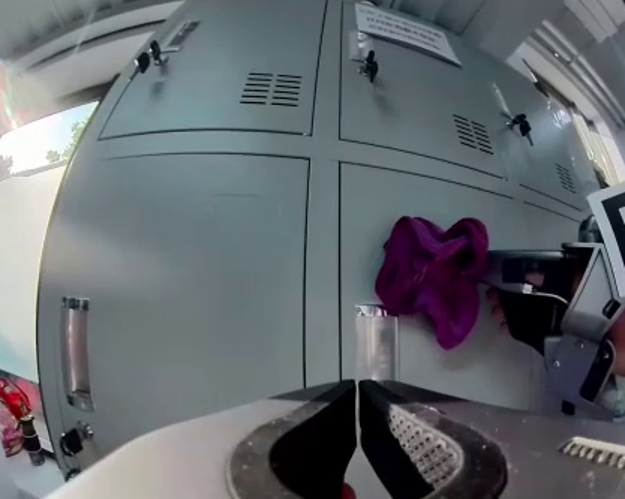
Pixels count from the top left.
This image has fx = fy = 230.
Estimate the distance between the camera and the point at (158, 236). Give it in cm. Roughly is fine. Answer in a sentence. In this image, the depth of the point at (158, 236) is roughly 19 centimeters.
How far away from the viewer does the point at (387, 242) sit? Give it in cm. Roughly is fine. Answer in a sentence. The camera sees the point at (387, 242) at a depth of 20 centimeters.
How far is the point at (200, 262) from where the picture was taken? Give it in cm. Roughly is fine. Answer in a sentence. The estimated depth of the point at (200, 262) from the camera is 19 centimeters.
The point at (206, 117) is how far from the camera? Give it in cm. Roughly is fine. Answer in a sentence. The image puts the point at (206, 117) at a depth of 23 centimeters.
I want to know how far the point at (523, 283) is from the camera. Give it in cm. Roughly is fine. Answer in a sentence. The z-distance from the camera to the point at (523, 283) is 12 centimeters.
